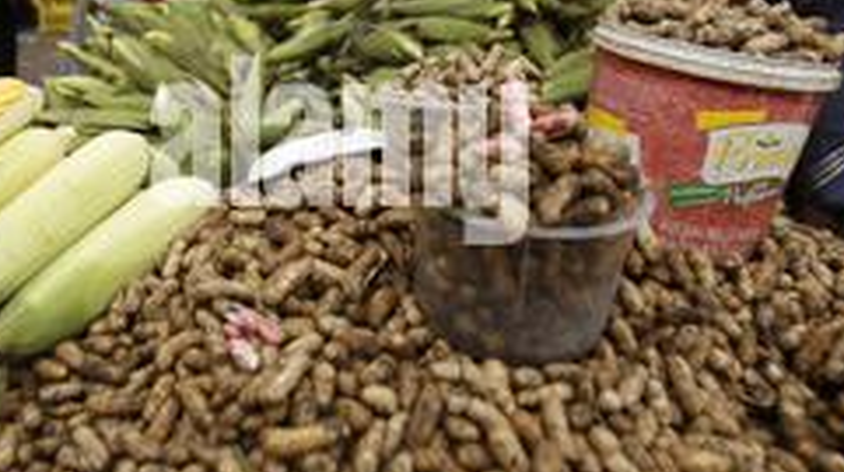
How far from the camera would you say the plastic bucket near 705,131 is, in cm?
Depth: 109.8 cm.
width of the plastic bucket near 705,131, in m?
Something like 0.238 m.
